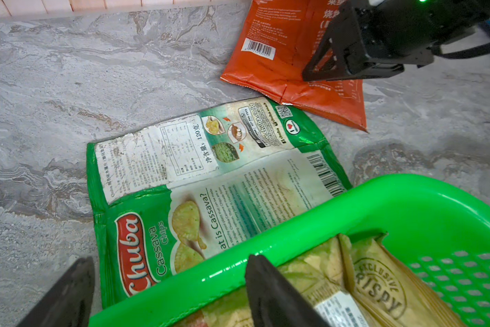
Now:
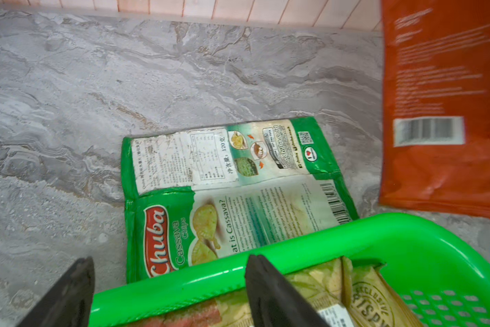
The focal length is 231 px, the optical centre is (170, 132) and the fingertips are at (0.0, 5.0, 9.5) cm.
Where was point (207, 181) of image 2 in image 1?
[184, 175]
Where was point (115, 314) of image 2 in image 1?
out of view
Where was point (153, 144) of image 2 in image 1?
[119, 145]
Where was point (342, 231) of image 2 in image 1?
[337, 205]
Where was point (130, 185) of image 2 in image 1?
[98, 195]
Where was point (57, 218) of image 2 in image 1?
[19, 247]
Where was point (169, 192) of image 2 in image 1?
[141, 195]
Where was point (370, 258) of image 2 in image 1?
[369, 229]
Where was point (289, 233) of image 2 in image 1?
[279, 217]
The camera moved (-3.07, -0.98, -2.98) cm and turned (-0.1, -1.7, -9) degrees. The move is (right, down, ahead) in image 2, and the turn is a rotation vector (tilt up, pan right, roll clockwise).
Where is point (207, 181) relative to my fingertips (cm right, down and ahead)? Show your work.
Same point in image 1: (184, 175)
Lens distortion: small
With the camera's turn undone = (184, 175) rotated by (0.1, 1.7, 9) degrees = (184, 177)
Parallax in x = 184 - 207 = -23 px
Pixels from centre = 184 - 170 = 14 px
Depth = (focal length × move right - pixels from centre × move ahead) / parallax = (231 × (-3.07) - 14 × (-2.98)) / (-23) = (-709.17 - (-41.72)) / (-23) = -667.45 / (-23) = 29.0 cm
Right of the camera ≈ 4.6 cm
Down from the camera ≈ 5.7 cm
From the fingertips = (right, down, depth) - fingertips = (4.6, 5.7, 29.0) - (0.0, 5.0, 9.5) = (4.6, 0.7, 19.5) cm
Would closing now pinch that exact spot? no
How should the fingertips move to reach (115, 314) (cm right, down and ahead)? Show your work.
Same point in image 1: out of view, so can't triangulate
Depth ≈ 16.2 cm
Right of the camera ≈ -3.9 cm
Down from the camera ≈ 12.0 cm
From the fingertips = (right, down, depth) - fingertips = (-3.9, 12.0, 16.2) - (0.0, 5.0, 9.5) = (-3.9, 7.0, 6.7) cm
Would closing now pinch that exact spot? no
